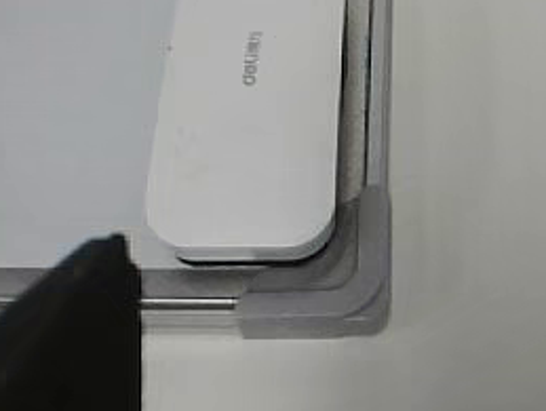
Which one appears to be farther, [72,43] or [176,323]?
[72,43]

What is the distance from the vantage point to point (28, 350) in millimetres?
96

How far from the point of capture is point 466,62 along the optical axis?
15.00 inches

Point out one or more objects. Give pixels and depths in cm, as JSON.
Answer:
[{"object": "grey corner cap", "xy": [351, 275], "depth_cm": 33.1}]

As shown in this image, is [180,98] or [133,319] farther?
[180,98]

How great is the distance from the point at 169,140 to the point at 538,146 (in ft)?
0.42

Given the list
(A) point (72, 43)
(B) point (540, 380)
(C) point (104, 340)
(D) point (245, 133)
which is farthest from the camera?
(A) point (72, 43)

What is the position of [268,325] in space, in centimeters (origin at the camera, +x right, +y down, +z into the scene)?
(-0.1, 3.7, 33.1)

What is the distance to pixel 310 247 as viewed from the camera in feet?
1.07

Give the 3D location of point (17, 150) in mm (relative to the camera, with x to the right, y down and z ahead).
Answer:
(-88, -20, 380)

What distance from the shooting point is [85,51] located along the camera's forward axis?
398 mm

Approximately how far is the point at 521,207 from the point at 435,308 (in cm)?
4.7

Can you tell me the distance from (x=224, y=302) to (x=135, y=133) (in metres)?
0.08

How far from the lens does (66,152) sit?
376 mm

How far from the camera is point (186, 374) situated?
1.110 feet

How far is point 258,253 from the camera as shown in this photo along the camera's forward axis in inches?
12.86

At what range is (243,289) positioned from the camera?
335 millimetres

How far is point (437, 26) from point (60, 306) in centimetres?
30.9
